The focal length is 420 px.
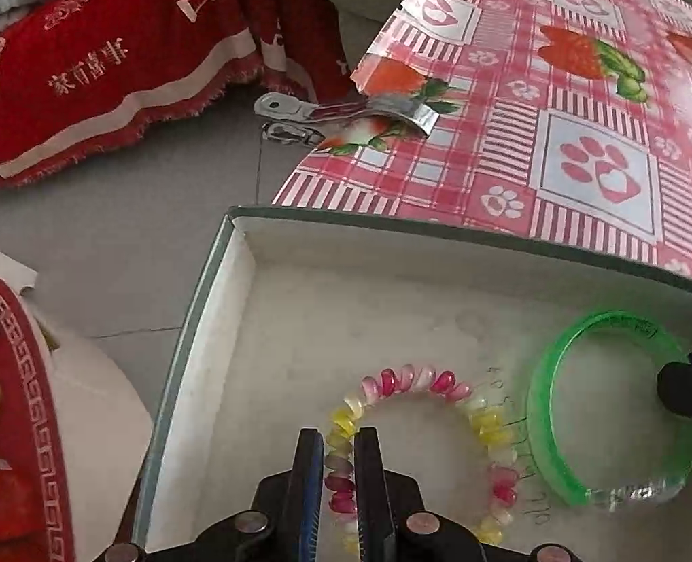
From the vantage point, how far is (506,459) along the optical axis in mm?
122

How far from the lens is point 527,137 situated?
19.9 centimetres

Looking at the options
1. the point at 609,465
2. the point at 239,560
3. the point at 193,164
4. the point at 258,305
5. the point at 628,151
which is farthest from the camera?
the point at 193,164

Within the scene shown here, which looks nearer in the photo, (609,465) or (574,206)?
(609,465)

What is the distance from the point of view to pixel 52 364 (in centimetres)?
40.0

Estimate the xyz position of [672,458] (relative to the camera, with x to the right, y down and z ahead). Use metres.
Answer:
(0.123, 0.061, 0.110)

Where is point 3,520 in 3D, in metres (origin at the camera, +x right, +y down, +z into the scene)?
(-0.335, 0.216, 0.252)

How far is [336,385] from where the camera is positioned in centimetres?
14.2

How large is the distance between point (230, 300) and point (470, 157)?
0.132 m

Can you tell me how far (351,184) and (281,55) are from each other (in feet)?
2.369

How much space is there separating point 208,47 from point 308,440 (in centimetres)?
86.3

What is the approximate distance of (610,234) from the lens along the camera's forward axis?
0.168m

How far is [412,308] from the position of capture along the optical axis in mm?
151

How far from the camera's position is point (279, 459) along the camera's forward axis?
132 mm

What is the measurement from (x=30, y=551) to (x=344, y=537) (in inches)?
15.52

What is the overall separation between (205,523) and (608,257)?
17.0 centimetres

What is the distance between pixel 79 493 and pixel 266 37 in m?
0.816

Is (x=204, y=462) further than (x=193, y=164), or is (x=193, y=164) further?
(x=193, y=164)

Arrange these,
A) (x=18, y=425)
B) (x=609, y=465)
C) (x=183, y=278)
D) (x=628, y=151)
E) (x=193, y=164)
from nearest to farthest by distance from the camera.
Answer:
(x=609, y=465) < (x=628, y=151) < (x=18, y=425) < (x=183, y=278) < (x=193, y=164)

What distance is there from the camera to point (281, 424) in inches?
5.43

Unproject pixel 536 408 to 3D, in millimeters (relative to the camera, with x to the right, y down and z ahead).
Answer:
(63, 40, 123)

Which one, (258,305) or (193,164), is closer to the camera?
(258,305)

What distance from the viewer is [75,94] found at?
0.764m
